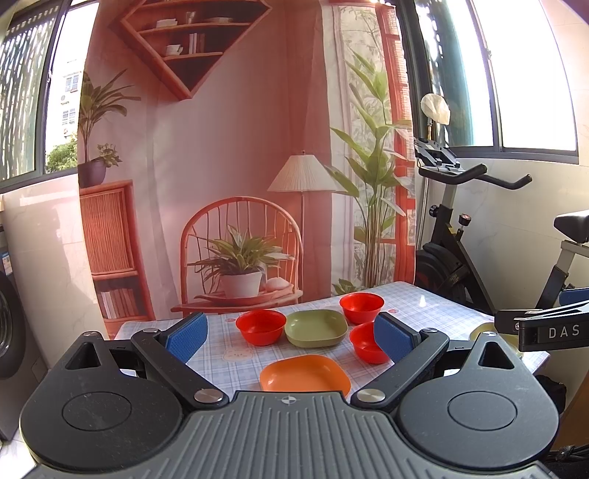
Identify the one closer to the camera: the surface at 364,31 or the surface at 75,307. The surface at 364,31
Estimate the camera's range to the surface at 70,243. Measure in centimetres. 90.1 centimetres
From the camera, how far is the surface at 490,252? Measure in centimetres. 97.7 centimetres
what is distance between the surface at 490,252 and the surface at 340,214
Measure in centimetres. 73.8 centimetres
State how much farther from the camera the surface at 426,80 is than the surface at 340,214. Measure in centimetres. 33.9 centimetres
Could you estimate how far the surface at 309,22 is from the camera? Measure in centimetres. 69.9 centimetres
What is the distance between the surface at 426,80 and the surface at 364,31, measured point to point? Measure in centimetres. 71.8 centimetres
